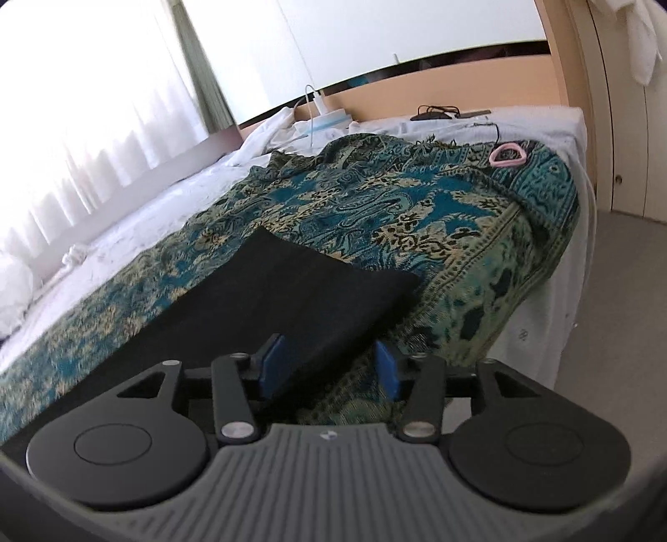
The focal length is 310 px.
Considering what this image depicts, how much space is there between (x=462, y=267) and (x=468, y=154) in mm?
215

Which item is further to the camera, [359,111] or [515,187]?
[359,111]

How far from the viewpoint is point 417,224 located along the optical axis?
0.822ft

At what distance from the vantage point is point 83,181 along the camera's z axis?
4.032ft

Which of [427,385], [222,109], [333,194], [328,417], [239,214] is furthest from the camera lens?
[222,109]

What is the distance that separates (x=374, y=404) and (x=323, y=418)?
0.026m

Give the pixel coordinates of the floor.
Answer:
(625, 292)

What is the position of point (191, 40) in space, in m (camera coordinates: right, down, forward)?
(-0.777, -1.266, 1.281)

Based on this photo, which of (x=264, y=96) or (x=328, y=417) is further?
(x=264, y=96)

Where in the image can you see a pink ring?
(507, 155)

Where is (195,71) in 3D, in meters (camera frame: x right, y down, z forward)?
(-0.772, -1.115, 1.411)

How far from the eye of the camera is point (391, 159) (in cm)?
39.9

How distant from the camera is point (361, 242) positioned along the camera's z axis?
0.866 feet

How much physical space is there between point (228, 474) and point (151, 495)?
15 millimetres

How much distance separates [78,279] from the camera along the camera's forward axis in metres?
0.735

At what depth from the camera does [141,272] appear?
1.596ft

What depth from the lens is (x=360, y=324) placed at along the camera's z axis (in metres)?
0.157

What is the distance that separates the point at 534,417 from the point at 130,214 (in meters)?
1.795

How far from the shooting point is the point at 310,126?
34.24 inches
